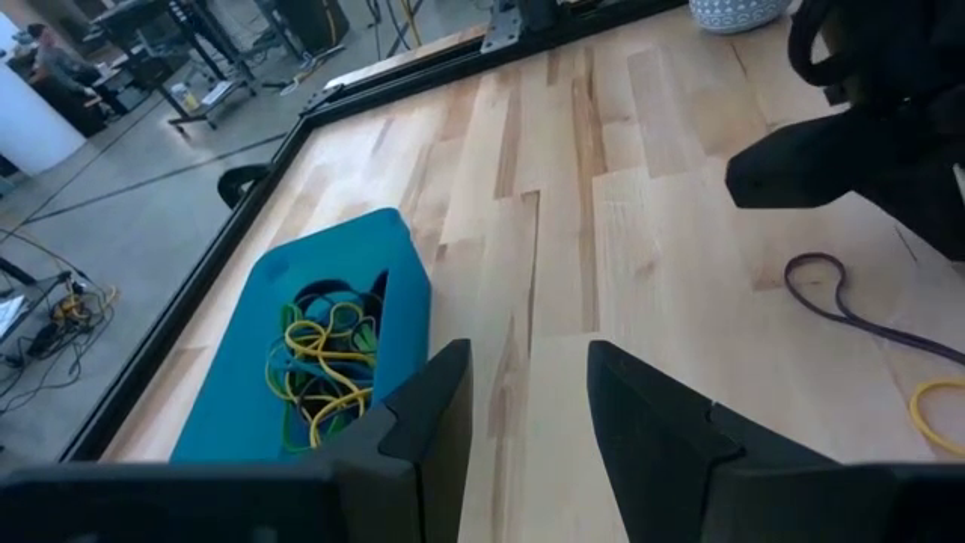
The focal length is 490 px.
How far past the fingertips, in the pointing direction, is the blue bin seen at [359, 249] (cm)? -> Approximately 25.6 centimeters.
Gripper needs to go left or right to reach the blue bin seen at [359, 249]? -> Left, judging by the image.
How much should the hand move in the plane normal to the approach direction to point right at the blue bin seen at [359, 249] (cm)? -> Move 10.7 centimeters to the left and 5.1 centimeters down.
